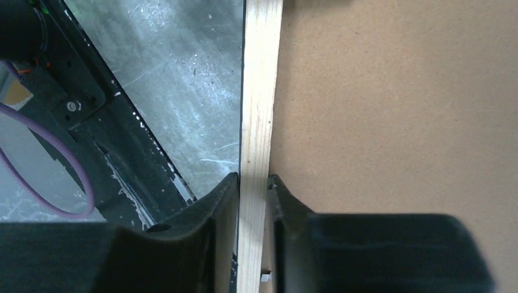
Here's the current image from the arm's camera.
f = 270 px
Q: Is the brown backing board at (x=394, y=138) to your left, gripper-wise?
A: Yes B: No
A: B
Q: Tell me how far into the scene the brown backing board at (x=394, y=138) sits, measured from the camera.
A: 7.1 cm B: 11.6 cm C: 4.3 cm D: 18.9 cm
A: D
